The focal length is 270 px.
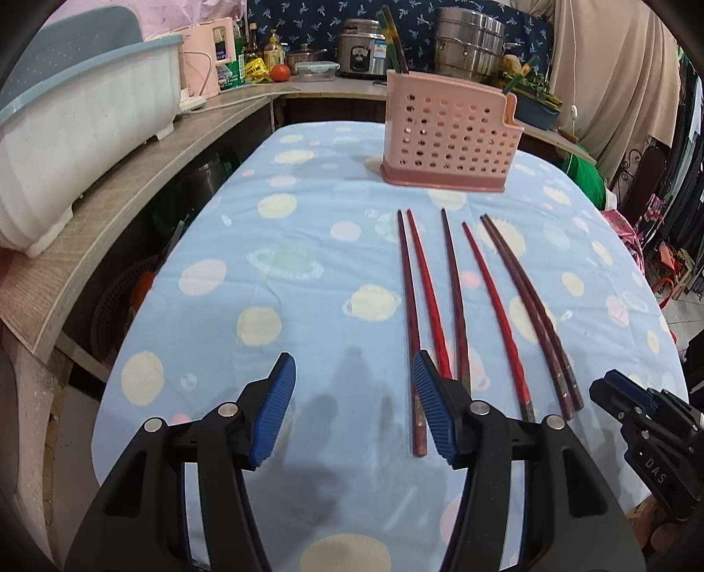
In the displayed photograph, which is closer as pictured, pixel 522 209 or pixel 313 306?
pixel 313 306

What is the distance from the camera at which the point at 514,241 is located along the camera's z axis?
10.49 inches

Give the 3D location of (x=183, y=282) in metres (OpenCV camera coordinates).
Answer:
(-0.157, -0.002, 0.216)

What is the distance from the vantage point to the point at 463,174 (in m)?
0.315

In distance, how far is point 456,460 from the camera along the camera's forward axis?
61mm

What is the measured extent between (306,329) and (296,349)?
0.66 inches

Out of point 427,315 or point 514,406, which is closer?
point 514,406

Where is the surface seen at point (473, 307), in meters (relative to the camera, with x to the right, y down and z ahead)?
(0.100, 0.018, 0.210)

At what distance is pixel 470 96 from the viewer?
22.8cm

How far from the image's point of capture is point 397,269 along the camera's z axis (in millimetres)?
233

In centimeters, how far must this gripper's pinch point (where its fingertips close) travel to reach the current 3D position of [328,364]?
5.2

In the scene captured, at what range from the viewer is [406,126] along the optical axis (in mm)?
269

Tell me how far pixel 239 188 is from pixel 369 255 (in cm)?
20.6

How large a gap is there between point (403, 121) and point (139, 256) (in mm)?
654

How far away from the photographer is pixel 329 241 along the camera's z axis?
0.253 metres

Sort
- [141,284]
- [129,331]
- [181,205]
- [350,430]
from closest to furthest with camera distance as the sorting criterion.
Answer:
1. [350,430]
2. [129,331]
3. [141,284]
4. [181,205]

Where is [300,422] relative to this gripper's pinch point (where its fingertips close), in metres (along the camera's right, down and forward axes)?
(-0.032, 0.050, 0.020)

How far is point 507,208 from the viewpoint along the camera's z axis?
1.001 ft

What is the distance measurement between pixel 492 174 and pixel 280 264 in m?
0.303

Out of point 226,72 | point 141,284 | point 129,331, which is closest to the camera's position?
point 129,331

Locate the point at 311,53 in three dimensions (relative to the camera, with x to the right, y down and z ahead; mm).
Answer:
(-173, -963, 809)

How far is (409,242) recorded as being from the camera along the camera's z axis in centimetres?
25.7

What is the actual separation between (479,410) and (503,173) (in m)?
0.362

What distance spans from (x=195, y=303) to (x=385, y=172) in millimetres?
278

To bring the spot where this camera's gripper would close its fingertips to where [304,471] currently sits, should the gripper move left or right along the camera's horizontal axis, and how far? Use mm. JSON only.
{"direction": "left", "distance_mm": 28}

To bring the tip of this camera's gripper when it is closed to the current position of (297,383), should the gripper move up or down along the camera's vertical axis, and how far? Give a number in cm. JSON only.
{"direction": "down", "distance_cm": 3.0}

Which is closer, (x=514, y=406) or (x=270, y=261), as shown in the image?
(x=514, y=406)
